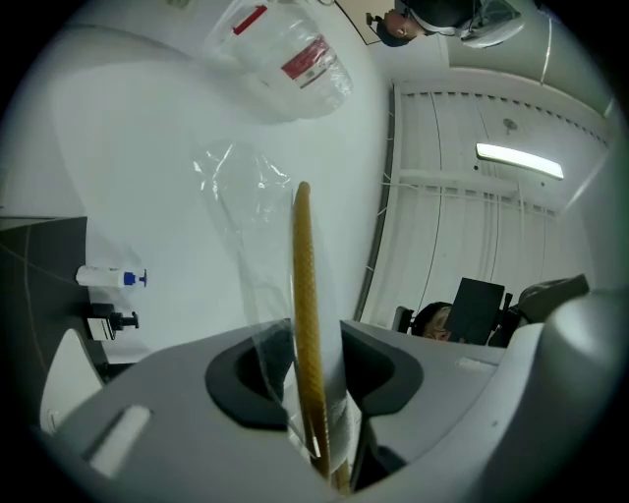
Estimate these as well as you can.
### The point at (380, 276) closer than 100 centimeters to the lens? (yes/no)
No

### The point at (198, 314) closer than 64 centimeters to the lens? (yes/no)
Yes

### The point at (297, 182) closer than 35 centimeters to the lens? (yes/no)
No

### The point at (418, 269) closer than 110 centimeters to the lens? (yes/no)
No

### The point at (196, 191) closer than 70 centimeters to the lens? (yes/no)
Yes

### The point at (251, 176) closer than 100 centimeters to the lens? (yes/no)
Yes

